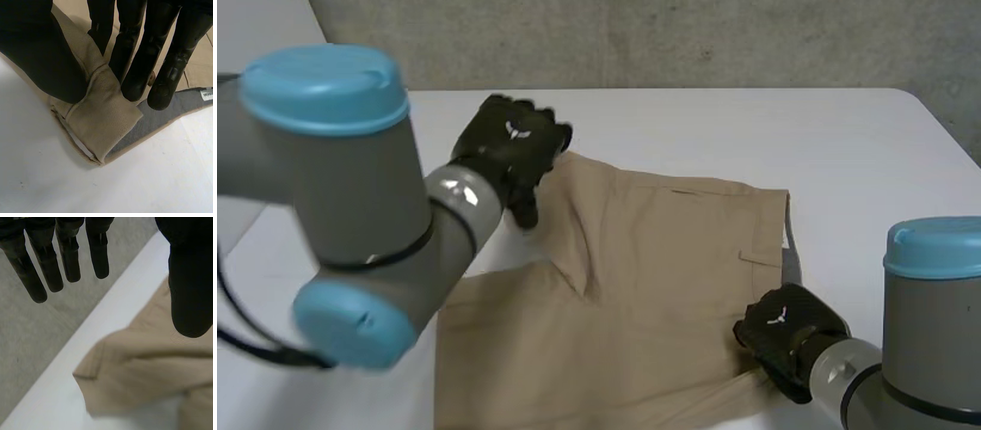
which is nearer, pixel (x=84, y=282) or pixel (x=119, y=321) pixel (x=119, y=321)
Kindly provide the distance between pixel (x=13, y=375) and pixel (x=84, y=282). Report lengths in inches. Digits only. 16.9
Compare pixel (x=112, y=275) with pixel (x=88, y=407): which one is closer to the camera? pixel (x=88, y=407)
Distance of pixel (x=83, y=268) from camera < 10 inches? No.
